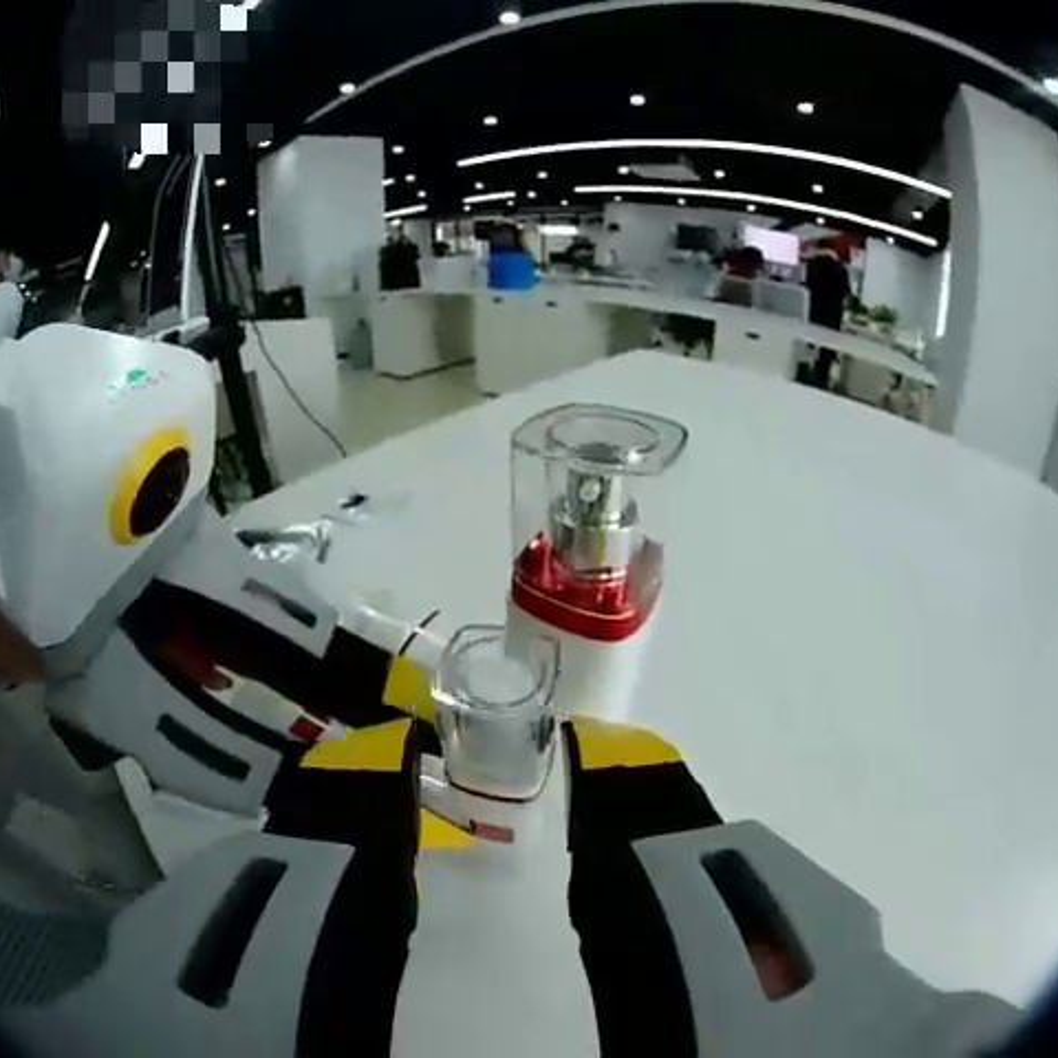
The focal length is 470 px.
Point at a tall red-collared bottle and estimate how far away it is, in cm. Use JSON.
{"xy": [587, 567], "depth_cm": 11.3}
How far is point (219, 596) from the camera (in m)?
0.12
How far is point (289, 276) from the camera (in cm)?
359.9
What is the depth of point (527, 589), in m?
0.12
